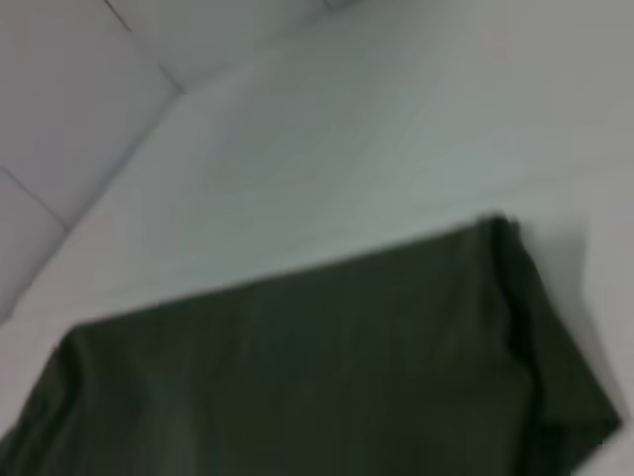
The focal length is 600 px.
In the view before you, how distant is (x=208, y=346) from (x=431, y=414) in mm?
222

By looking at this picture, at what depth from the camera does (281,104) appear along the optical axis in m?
0.84

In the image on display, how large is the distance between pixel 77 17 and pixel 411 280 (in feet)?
3.00

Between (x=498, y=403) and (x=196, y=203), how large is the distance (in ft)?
1.77

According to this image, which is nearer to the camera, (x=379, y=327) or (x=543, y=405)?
(x=543, y=405)

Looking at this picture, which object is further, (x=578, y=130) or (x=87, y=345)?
(x=87, y=345)

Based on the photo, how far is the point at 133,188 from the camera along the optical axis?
37.90 inches

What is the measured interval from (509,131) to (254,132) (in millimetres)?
430

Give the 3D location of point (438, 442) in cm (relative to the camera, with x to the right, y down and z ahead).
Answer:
(5.9, 10.3, 30.9)

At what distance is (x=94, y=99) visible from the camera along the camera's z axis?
3.512 feet

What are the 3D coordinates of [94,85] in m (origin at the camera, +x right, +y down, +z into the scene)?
(-0.404, -0.274, 1.073)

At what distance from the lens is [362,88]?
2.351 feet

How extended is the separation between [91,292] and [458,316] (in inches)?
21.31

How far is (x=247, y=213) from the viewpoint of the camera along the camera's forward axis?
2.147ft

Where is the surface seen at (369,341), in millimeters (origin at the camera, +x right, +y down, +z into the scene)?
(31, 66, 391)

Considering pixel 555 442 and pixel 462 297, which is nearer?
pixel 555 442

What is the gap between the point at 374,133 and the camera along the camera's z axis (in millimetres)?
613

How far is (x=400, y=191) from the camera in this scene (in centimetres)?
50.4

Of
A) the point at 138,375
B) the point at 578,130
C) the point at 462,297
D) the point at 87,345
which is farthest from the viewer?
the point at 87,345

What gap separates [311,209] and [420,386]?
268 millimetres

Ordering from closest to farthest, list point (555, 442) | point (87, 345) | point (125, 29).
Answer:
point (555, 442) → point (87, 345) → point (125, 29)

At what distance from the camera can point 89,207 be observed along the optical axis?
3.398ft

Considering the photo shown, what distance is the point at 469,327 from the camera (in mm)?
349
